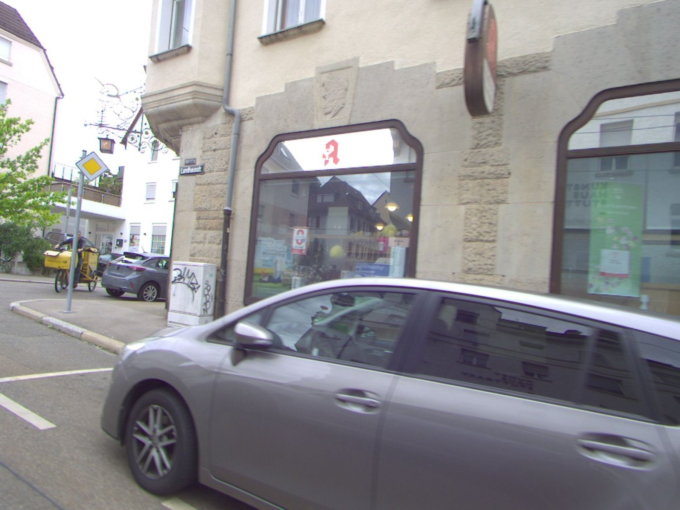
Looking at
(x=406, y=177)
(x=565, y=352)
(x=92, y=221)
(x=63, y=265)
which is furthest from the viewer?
(x=92, y=221)

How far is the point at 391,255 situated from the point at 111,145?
6.35m

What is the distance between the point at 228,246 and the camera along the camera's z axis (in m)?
7.24

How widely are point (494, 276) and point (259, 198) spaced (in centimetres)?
401

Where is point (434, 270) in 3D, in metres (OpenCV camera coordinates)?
(1.25, 0.20, 5.56)

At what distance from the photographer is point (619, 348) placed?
1.92 m

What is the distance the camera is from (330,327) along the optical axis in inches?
155

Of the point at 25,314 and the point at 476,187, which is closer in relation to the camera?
the point at 476,187

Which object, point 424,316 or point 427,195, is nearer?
point 424,316

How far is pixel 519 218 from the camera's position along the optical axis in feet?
16.9

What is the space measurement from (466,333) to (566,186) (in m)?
3.08

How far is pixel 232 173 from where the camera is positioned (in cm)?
731

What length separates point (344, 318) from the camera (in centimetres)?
384

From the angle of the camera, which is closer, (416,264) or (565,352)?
(565,352)

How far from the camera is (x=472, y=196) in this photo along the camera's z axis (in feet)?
17.7

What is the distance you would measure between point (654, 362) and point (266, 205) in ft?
21.5

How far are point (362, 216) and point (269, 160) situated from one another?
4818 mm

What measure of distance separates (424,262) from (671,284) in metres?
2.66

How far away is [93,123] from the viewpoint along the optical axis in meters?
8.62

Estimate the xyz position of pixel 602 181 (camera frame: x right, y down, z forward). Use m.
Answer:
(3.12, -0.84, 5.14)

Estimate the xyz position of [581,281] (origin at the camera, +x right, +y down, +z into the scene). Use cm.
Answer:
(274, 29, 484)

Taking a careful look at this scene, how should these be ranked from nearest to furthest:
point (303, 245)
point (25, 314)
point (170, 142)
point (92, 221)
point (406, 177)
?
point (406, 177)
point (303, 245)
point (25, 314)
point (170, 142)
point (92, 221)

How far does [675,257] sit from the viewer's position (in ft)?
15.5
